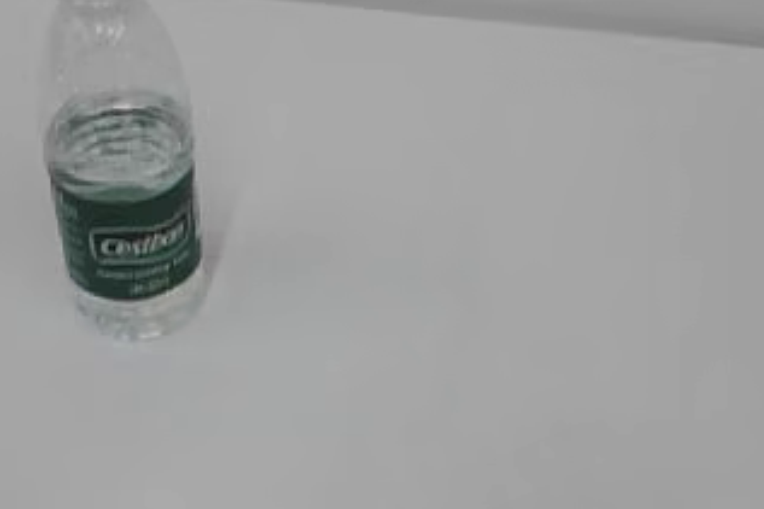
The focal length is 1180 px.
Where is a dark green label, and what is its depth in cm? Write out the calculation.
Position in the image: (128, 252)
Edge pixels: (63, 239), (198, 232)
Apparent size = √((198 − 63)² + (239 − 232)²) = 135 px
True size ≈ 5.5 cm
Distance = focal length × true size / apparent size = 1180 × 5.5 / 135 = 48.1 cm
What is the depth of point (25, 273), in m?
0.546
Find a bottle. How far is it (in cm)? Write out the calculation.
Position in the image: (114, 83)
Edge pixels: (45, 135), (191, 123)
Apparent size = √((191 − 45)² + (135 − 123)²) = 146 px
True size ≈ 5.6 cm
Distance = focal length × true size / apparent size = 1180 × 5.6 / 146 = 45.3 cm
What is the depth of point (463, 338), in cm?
52.3
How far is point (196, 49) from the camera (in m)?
0.668
